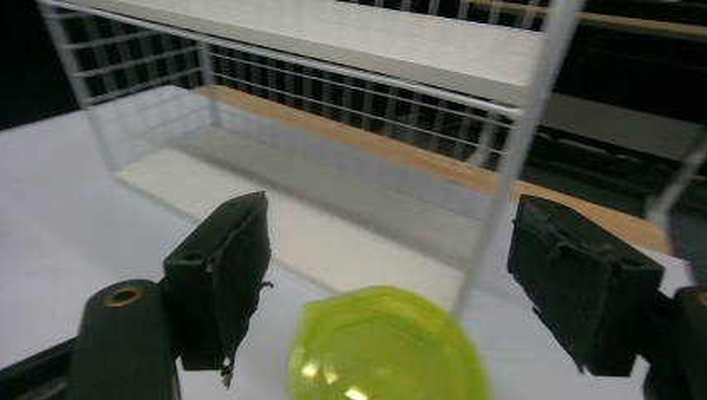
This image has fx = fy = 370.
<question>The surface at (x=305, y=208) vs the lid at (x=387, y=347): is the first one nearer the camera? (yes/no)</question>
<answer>no</answer>
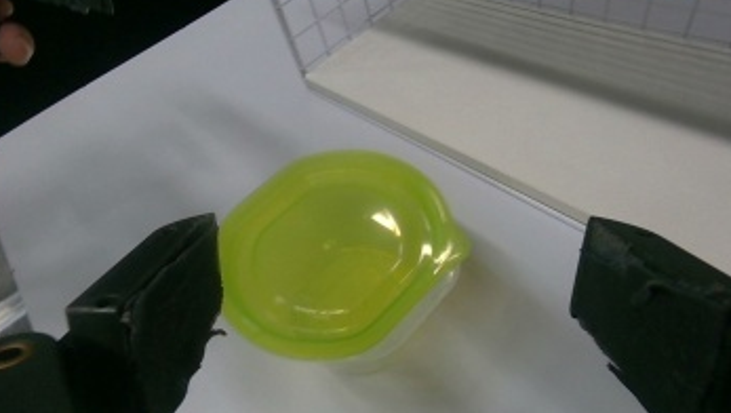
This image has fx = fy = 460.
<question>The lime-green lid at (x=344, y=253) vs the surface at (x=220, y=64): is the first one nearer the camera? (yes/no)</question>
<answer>yes</answer>
